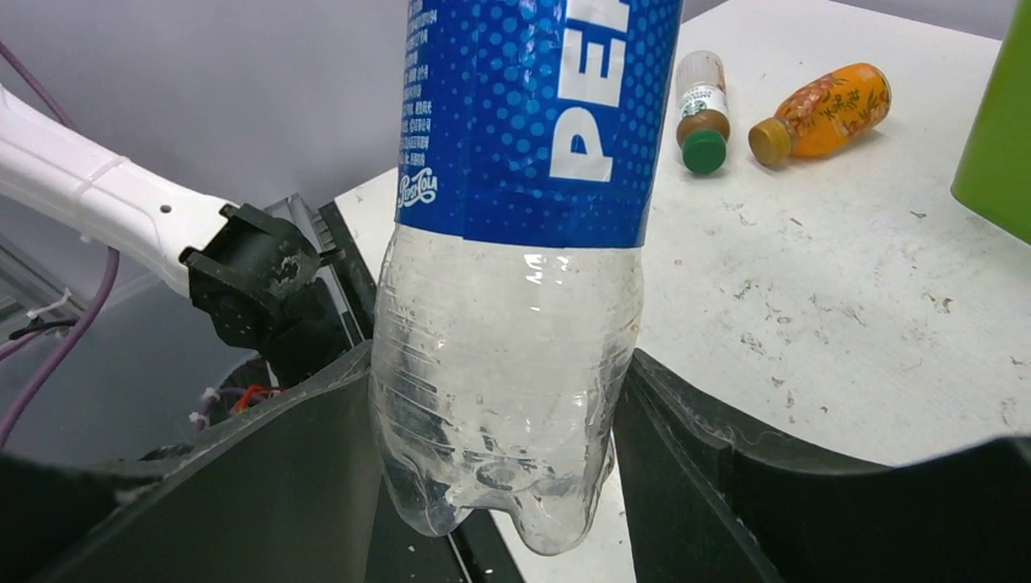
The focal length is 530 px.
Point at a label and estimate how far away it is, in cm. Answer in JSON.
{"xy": [539, 75], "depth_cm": 8.7}
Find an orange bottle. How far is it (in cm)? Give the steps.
Pixel: (839, 106)
Endpoints: (802, 87), (838, 147)
Size in pixels = √((838 - 802)² + (147 - 87)²) = 70 px
True size ≈ 6.6 cm
Distance from the camera = focal length · true size / size in pixels = 530 · 6.6 / 70 = 50.0 cm
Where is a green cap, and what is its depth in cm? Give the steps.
Pixel: (703, 145)
Endpoints: (703, 129), (703, 174)
Size in pixels = 174 - 129 = 45 px
True size ≈ 4.2 cm
Distance from the camera = focal length · true size / size in pixels = 530 · 4.2 / 45 = 49.5 cm
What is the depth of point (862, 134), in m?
0.498
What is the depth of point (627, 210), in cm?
10.0
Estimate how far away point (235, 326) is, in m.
0.385
